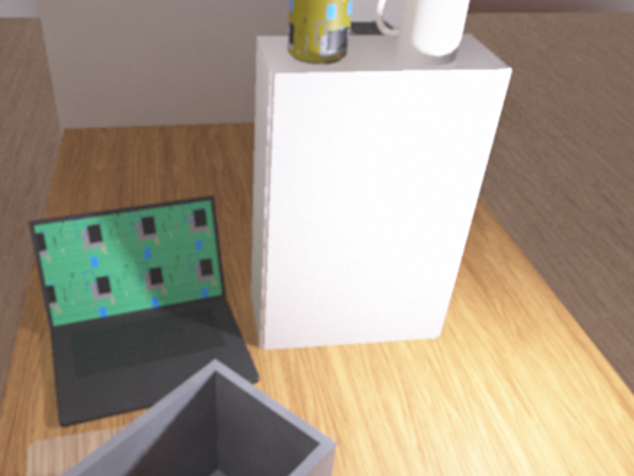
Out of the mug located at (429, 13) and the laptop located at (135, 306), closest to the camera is the mug.
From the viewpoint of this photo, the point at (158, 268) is 119.6 centimetres away.
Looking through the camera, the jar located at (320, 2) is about 85.5 centimetres away.
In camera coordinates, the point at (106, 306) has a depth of 117.1 centimetres.
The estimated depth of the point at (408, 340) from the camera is 121.9 centimetres.
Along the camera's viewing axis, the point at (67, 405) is 100.7 centimetres out.
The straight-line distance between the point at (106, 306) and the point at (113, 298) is 1.9 centimetres.
